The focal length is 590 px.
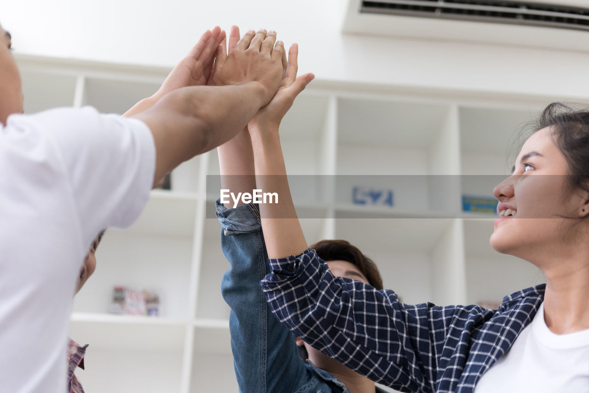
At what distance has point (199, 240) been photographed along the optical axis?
7.37ft

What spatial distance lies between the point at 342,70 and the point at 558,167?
1495mm

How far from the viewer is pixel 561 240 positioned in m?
1.08

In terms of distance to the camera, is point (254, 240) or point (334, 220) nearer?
point (254, 240)

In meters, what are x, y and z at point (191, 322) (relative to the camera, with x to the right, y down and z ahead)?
(-0.37, 0.45, 2.12)

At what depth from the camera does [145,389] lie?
236 centimetres

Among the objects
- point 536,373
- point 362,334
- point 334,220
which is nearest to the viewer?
point 536,373

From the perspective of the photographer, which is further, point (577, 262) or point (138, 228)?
point (138, 228)

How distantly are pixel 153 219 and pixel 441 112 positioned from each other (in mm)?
1299

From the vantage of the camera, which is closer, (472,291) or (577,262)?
(577,262)

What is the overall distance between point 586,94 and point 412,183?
2.74 feet

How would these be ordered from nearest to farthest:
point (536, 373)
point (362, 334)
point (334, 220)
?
point (536, 373) → point (362, 334) → point (334, 220)

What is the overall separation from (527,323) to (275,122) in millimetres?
594

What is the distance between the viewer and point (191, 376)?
7.82 ft

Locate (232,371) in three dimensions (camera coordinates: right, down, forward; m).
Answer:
(-0.25, 0.71, 2.42)

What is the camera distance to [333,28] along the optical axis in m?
2.60

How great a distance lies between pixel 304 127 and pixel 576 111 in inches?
60.1

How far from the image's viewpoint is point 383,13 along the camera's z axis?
245cm

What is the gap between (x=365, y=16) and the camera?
248 centimetres

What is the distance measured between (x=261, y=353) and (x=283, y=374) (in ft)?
0.23

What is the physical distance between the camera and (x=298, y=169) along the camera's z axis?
8.98 feet

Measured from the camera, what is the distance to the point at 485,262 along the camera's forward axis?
2668 mm

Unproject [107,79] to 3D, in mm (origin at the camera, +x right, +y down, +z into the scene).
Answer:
(-758, -474, 2404)
